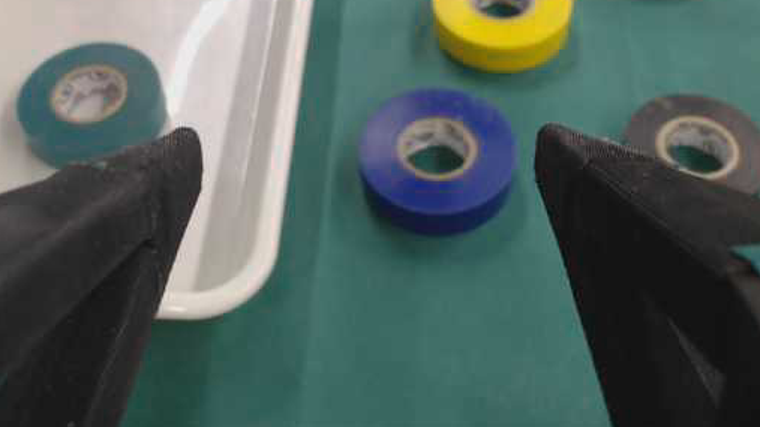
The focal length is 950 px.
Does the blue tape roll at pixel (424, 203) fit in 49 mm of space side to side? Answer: No
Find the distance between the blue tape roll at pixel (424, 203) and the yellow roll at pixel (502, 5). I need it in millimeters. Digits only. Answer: 153
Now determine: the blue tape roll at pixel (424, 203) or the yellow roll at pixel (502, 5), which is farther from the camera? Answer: yellow roll
